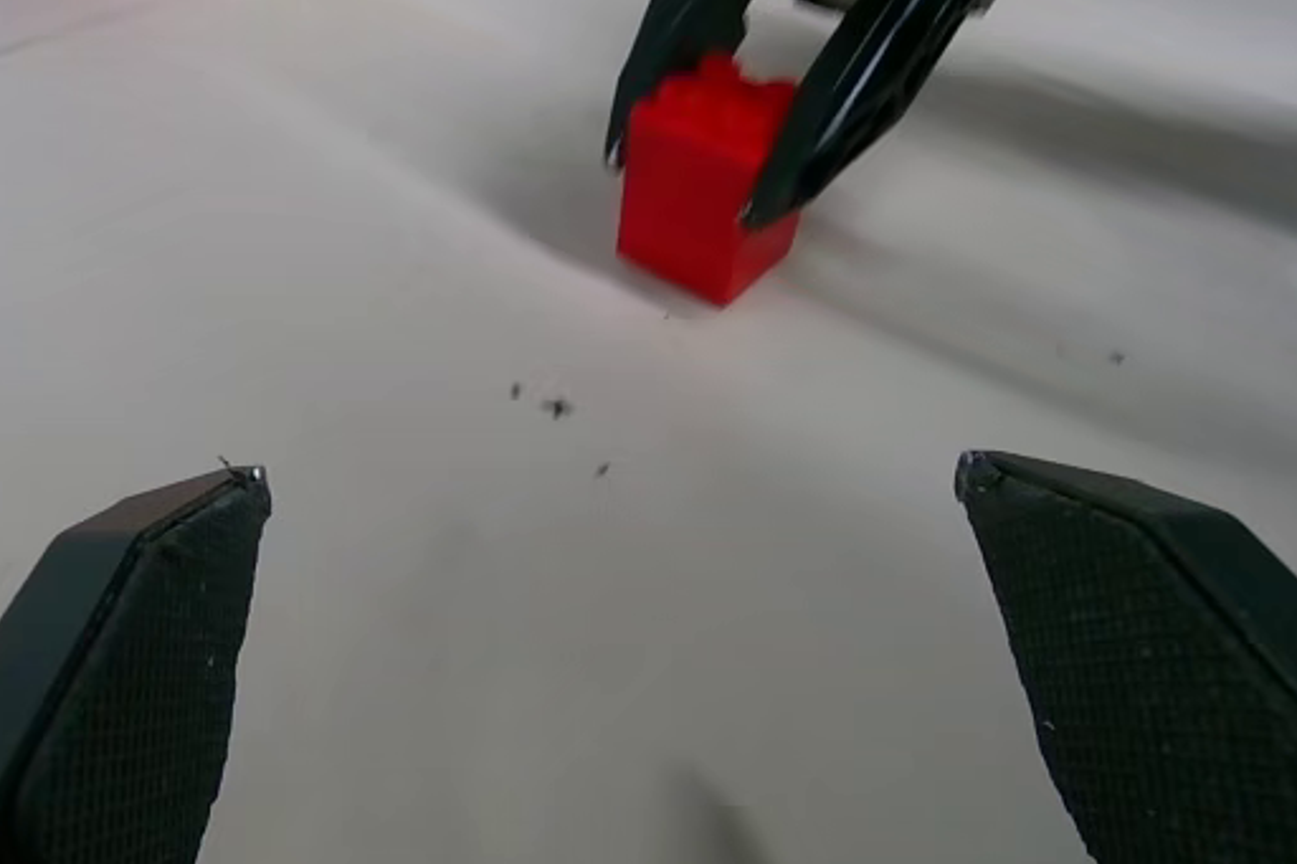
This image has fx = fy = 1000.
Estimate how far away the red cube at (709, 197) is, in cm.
20.9
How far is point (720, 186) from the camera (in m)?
0.202
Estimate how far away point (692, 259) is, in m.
0.217
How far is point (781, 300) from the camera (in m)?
0.226
